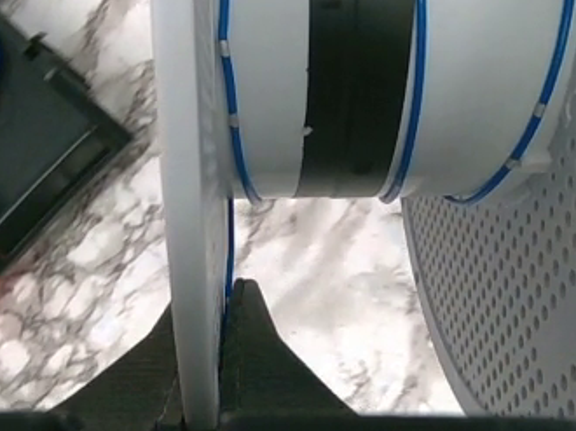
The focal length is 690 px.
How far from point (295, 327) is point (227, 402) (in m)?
0.335

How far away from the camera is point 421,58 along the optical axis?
0.113m

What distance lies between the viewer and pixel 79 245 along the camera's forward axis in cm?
42.6

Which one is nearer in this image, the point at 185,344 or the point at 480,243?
the point at 185,344

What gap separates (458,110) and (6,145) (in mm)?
377

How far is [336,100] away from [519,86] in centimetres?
3.1

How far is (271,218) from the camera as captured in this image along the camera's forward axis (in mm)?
417

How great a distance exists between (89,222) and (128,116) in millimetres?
71

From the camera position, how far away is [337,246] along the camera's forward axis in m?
0.413

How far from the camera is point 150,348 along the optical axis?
101mm

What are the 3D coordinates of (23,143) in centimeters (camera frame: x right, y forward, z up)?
(-16.9, 42.8, 4.6)

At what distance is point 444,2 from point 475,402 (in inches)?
3.78

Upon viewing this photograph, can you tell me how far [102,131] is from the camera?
0.383 metres

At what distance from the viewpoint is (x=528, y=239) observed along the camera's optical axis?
136 millimetres

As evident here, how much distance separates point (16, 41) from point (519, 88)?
30.7cm

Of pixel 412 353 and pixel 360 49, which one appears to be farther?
pixel 412 353

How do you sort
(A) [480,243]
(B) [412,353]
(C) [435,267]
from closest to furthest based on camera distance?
(A) [480,243]
(C) [435,267]
(B) [412,353]

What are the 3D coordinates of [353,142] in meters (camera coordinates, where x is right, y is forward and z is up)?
(0.011, 0.121, 0.013)

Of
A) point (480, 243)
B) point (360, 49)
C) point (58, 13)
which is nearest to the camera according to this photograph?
point (360, 49)

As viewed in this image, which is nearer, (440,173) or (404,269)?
(440,173)

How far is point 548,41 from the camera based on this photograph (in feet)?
0.375

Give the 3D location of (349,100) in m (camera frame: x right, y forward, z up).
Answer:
(0.010, 0.116, 0.019)

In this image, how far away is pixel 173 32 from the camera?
0.064 m
